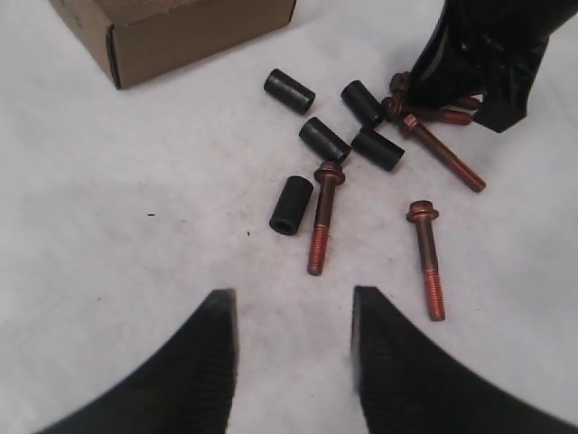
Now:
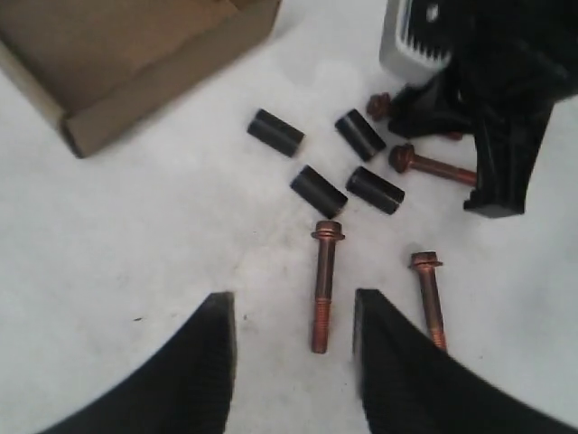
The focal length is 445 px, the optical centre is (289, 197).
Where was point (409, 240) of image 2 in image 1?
[408, 197]
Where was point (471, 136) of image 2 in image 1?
[467, 124]
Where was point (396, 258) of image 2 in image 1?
[394, 209]
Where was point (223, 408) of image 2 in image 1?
on the gripper
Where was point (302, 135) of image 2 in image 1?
[312, 95]
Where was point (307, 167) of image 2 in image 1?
[314, 118]
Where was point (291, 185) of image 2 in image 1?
[299, 134]
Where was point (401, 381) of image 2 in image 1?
on the gripper
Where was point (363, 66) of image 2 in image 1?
[371, 61]
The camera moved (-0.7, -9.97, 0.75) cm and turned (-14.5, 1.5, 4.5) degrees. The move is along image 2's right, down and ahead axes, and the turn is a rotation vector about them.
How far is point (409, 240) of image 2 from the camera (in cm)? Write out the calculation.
In image 1: (408, 197)
Lens distortion: small
Without the rotation = (408, 197) rotated by (14.5, -1.5, -4.5) degrees = (395, 73)
Shift in y = 73 - 240 = -167 px
Pixels from centre = 73 - 197 = -124 px
Depth = (focal length * move down - pixels from centre * move ahead) / shift = (445 * (-9.97) - (-124) * 0.75) / (-167) = (-4436.65 - (-93)) / (-167) = -4343.65 / (-167) = 26.0 cm
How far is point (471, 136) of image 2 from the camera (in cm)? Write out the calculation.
In image 1: (467, 124)
Lens distortion: small
Without the rotation = (467, 124) rotated by (14.5, -1.5, -4.5) degrees = (456, -13)
Shift in y = -13 - 136 = -149 px
Pixels from centre = -13 - 197 = -210 px
Depth = (focal length * move down - pixels from centre * move ahead) / shift = (445 * (-9.97) - (-210) * 0.75) / (-149) = (-4436.65 - (-157.5)) / (-149) = -4279.15 / (-149) = 28.7 cm
